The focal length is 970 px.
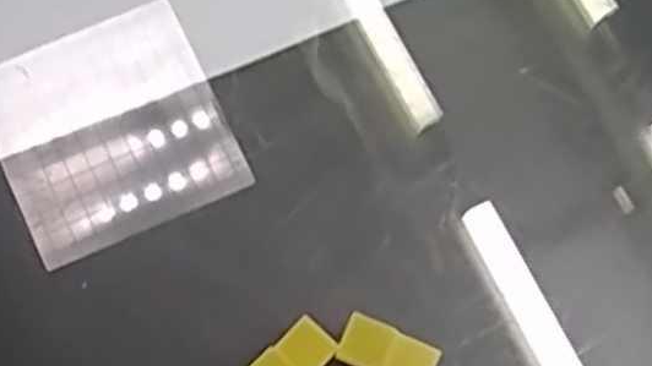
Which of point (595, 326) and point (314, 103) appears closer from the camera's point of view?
point (314, 103)

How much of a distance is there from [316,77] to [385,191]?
12.5 centimetres

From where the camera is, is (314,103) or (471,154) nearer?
(314,103)

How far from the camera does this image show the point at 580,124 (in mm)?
1015

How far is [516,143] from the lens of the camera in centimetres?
104.1

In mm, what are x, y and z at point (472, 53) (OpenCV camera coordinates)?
(151, -134, 1046)

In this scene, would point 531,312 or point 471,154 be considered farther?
point 471,154

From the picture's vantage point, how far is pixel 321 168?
93.2cm

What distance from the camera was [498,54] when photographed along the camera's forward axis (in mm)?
1039

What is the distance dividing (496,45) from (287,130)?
256 millimetres

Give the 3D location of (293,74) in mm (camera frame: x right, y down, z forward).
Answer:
(-31, -102, 922)

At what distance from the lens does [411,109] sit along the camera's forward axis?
3.074ft

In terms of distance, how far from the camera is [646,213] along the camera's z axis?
3.278 ft

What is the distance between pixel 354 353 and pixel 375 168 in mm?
731

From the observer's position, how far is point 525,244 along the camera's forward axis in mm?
1046

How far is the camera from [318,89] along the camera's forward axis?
3.039ft

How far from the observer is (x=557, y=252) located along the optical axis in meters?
1.038

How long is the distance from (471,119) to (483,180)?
6.6 centimetres

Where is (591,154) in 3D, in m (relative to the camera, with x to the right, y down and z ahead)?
(0.265, -0.027, 1.012)

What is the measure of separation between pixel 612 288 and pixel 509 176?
0.154 metres

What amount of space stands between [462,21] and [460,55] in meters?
0.035
